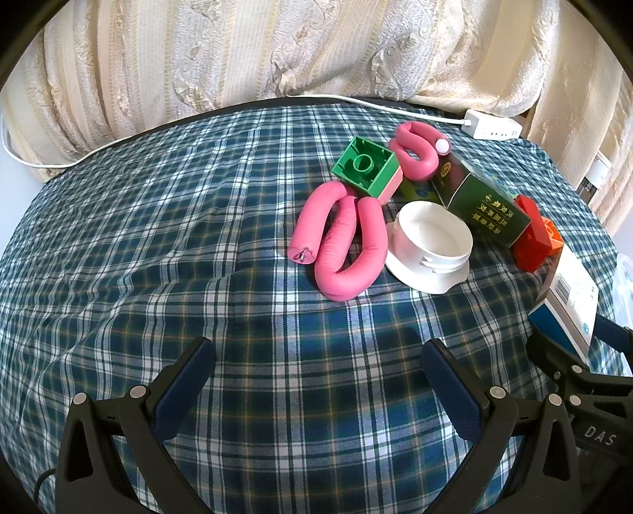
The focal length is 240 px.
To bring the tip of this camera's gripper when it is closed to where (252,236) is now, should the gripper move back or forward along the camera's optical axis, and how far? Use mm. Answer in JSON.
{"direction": "forward", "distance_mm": 25}

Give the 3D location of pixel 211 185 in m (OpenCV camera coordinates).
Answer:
(-0.094, -0.073, 0.193)

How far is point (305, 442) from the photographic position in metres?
0.09

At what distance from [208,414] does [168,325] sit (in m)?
0.05

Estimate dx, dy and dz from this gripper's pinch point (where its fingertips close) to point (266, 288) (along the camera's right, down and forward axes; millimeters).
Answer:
(-28, -24, 2)

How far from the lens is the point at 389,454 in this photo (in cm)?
8.3

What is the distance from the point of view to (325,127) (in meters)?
0.27

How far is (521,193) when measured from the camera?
20.8 centimetres

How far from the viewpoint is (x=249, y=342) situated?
0.377 ft

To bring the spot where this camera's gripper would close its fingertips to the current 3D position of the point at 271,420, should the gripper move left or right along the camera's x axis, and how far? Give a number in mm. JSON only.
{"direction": "left", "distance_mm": 21}

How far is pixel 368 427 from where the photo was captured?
9.2 centimetres

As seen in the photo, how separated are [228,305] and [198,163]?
18.1 centimetres

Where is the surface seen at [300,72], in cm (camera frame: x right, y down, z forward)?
(-2.8, -31.2, 29.5)

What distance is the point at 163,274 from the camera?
132mm

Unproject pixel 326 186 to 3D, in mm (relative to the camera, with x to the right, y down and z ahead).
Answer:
(5, -51, 147)

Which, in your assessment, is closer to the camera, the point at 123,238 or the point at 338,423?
the point at 338,423

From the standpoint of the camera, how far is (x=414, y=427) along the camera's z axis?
3.55 inches

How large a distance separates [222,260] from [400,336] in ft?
0.36

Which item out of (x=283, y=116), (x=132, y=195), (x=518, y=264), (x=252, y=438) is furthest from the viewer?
(x=283, y=116)

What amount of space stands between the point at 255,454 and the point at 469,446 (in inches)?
4.09

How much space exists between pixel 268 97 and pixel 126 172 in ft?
0.84

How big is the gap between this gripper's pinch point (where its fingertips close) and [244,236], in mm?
78

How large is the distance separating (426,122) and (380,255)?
1.036 ft

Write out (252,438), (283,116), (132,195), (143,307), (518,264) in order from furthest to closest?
(283,116), (132,195), (518,264), (143,307), (252,438)

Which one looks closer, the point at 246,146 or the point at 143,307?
the point at 143,307

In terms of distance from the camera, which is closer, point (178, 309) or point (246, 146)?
point (178, 309)

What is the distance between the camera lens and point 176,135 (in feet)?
0.92
